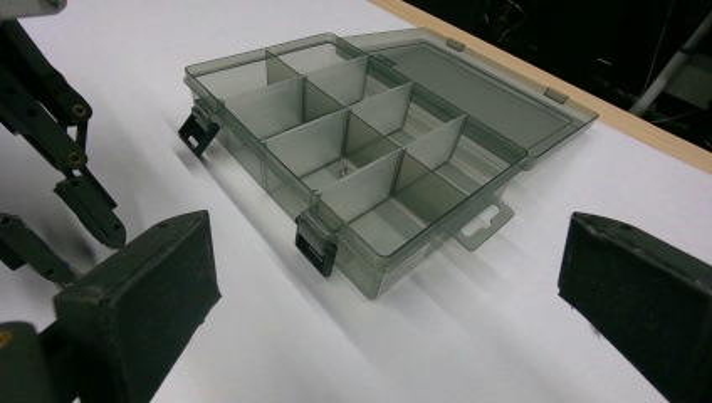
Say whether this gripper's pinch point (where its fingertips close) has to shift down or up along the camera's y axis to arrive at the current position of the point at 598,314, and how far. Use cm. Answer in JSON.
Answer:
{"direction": "down", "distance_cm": 1.9}

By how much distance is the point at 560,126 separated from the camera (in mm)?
317

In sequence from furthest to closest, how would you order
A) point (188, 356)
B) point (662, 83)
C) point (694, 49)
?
point (662, 83) > point (694, 49) > point (188, 356)

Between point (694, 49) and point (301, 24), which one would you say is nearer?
point (301, 24)

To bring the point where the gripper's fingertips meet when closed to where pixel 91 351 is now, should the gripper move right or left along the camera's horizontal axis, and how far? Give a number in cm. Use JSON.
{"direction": "left", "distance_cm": 4.9}

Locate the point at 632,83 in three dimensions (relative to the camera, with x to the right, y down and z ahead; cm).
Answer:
(118.7, -50.5, 155.2)

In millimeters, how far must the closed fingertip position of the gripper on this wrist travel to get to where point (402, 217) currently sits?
118

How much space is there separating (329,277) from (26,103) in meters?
0.156

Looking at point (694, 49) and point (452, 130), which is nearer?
point (452, 130)

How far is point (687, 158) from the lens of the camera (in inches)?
13.72

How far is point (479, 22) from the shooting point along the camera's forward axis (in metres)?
1.473

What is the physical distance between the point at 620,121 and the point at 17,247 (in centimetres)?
49.3

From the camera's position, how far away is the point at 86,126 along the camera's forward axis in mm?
177

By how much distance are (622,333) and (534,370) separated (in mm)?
115

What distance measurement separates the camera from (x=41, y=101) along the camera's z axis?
0.164 meters

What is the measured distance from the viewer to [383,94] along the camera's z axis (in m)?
0.250

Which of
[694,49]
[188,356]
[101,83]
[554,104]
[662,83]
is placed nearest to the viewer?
[188,356]

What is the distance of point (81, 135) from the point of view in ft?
0.579

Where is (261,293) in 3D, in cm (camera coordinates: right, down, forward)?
(-4.8, 4.7, 18.5)

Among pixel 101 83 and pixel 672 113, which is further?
pixel 672 113

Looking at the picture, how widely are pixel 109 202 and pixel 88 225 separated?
14 millimetres

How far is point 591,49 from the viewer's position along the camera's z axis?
1596 millimetres

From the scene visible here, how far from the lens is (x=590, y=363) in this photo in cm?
17.8

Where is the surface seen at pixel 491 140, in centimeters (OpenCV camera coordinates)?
(8.9, -4.0, 23.8)

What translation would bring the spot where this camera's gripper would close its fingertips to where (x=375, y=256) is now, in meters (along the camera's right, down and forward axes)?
(0.000, 0.018, 0.048)

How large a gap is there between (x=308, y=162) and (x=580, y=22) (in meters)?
1.842

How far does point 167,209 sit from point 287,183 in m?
0.081
